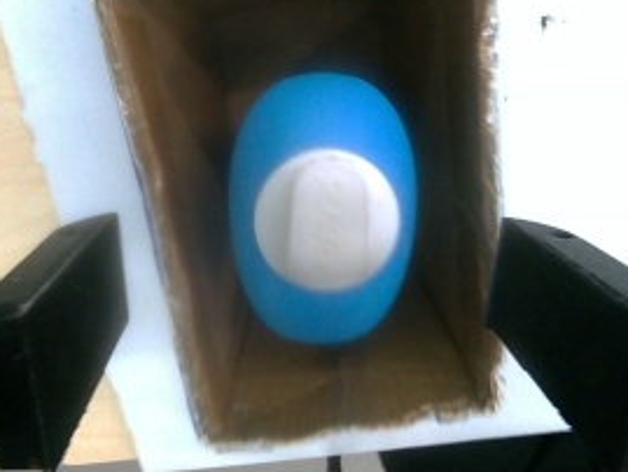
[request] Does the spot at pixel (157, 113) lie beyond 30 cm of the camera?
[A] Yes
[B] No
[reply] B
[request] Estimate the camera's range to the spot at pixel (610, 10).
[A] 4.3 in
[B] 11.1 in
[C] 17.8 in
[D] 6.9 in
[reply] B
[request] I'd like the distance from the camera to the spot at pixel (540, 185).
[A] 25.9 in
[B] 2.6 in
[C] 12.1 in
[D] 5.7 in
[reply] C
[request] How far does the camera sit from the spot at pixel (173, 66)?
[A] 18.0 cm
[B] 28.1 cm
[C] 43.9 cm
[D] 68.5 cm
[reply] A
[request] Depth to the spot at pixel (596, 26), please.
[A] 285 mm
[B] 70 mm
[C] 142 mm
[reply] A
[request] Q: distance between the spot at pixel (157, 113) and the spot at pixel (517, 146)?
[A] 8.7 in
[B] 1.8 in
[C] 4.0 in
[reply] A
